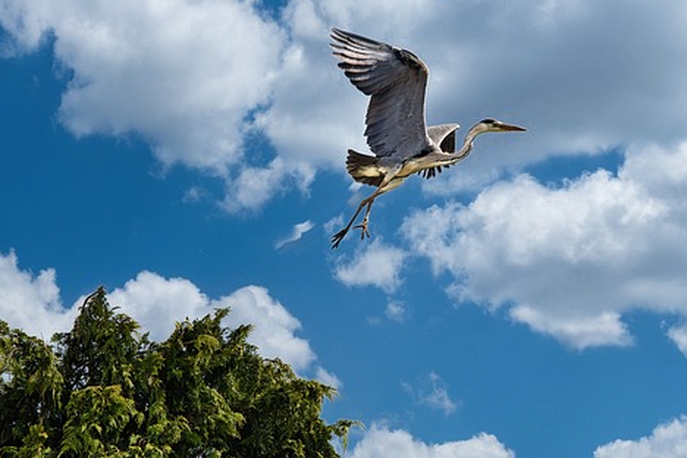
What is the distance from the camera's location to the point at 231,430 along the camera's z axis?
60.5ft

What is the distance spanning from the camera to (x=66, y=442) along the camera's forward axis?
17.2m

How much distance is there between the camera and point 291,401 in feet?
63.5

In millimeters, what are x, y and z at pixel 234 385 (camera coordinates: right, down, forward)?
(-1915, 2737, 19226)

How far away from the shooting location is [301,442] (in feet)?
64.0

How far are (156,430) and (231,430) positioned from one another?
1373 mm

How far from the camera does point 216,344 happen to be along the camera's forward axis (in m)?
18.9

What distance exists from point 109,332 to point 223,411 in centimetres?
240

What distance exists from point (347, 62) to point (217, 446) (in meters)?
10.4

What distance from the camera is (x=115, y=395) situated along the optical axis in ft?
57.0

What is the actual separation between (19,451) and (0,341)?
85.3 inches

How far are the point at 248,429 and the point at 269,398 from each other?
0.78m

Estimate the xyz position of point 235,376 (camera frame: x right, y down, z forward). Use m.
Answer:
(-1.92, 2.62, 19.52)

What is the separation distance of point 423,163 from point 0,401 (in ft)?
36.3

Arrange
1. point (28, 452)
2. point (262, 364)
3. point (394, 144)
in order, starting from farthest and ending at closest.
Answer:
point (262, 364) → point (28, 452) → point (394, 144)

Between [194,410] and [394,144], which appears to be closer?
[394,144]

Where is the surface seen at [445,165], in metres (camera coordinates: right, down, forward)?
(0.97, -0.61, 10.46)

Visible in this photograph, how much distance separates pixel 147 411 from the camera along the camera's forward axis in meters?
18.3

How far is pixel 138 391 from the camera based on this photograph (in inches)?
734

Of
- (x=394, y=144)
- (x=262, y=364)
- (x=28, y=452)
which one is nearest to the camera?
(x=394, y=144)

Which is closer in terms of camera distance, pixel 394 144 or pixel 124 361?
pixel 394 144

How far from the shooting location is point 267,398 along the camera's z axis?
19636mm
